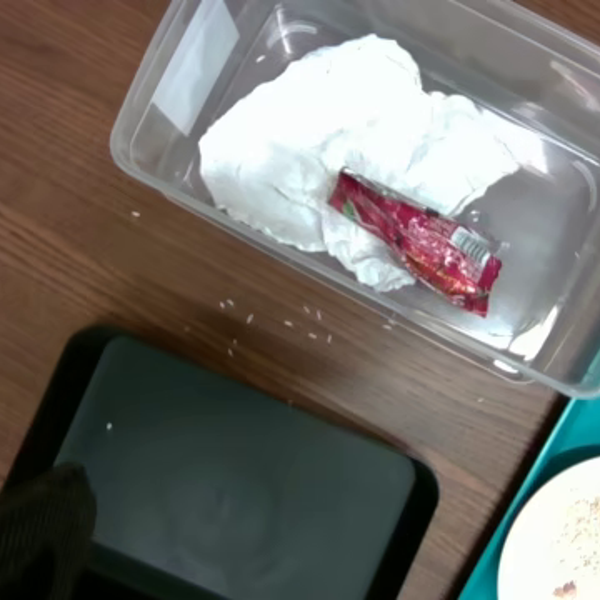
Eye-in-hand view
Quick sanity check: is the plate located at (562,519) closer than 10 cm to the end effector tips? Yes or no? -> No
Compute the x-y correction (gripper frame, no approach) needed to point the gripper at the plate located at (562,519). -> Right 15.0 cm; down 24.3 cm
